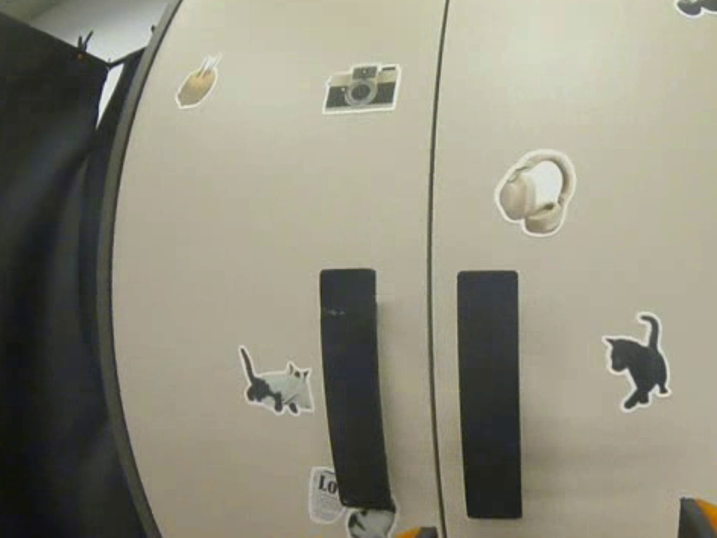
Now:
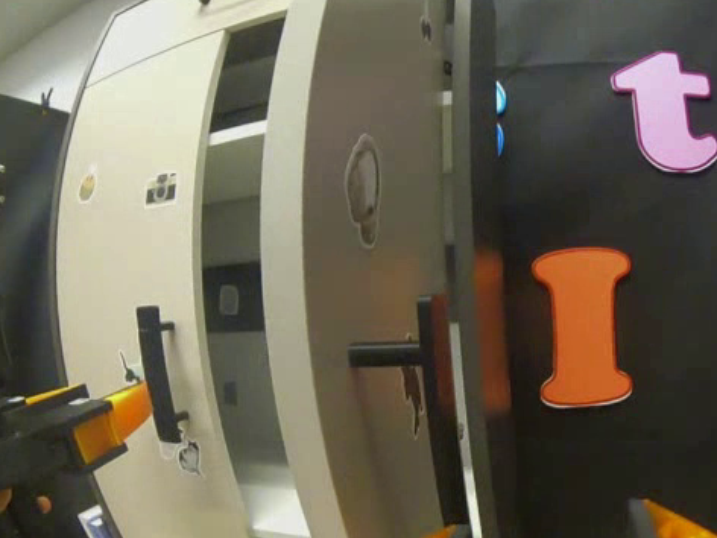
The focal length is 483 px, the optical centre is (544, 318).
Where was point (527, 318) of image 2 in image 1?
hidden
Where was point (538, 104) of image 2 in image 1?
hidden
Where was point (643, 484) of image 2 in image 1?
out of view
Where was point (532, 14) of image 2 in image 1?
hidden
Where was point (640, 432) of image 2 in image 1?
out of view
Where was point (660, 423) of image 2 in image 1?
out of view
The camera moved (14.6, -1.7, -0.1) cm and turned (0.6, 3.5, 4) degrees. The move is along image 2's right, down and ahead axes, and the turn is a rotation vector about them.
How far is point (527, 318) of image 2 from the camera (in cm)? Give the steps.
Same point in image 1: hidden, so can't triangulate
Estimated depth: about 48.7 cm
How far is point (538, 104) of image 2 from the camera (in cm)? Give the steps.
Same point in image 1: hidden, so can't triangulate
Estimated depth: about 46.8 cm
